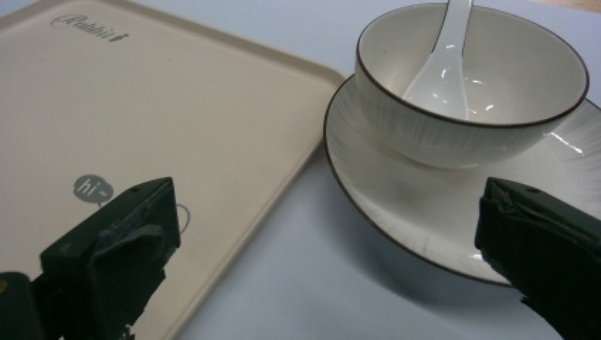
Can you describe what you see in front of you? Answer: I see a beige tray with small printed designs on the left, and a pale bowl with a dark rim sitting on a matching plate on the right. A white spoon rests in the bowl, and everything is on a light-coloured surface. My two dark gripper fingers are visible at the lower edges.
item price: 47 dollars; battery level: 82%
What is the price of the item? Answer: 47 dollars.
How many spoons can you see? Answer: Just one.
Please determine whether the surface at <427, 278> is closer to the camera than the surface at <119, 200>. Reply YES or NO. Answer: NO.
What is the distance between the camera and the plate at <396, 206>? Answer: 18.6 cm.
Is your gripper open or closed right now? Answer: It's open.
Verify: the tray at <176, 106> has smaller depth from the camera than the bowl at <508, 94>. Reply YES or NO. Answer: NO.
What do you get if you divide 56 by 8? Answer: 56 divided by 8 is 7.
